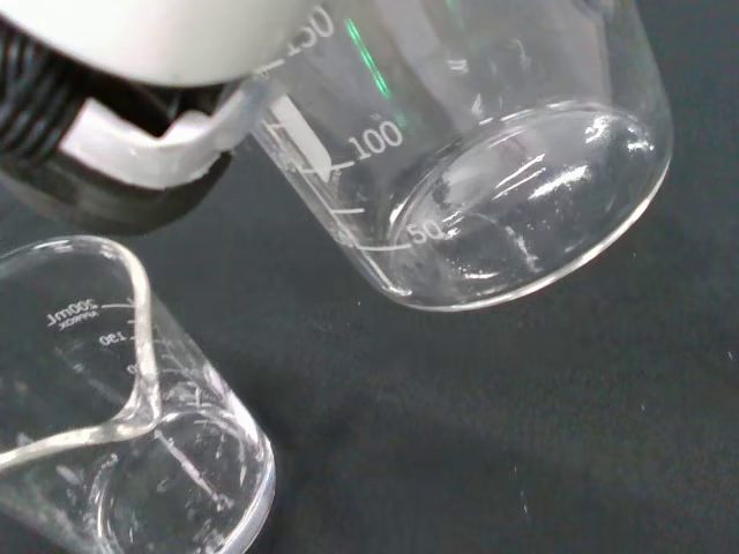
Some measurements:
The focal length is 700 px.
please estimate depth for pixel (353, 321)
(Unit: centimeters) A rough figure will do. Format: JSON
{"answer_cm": 28}

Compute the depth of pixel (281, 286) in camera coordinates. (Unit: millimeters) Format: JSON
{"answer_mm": 301}

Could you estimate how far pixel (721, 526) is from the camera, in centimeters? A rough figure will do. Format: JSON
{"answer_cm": 20}

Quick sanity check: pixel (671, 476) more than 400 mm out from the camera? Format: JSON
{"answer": false}

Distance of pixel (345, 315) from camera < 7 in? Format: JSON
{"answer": false}

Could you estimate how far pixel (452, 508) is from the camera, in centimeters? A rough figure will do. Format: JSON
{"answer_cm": 22}

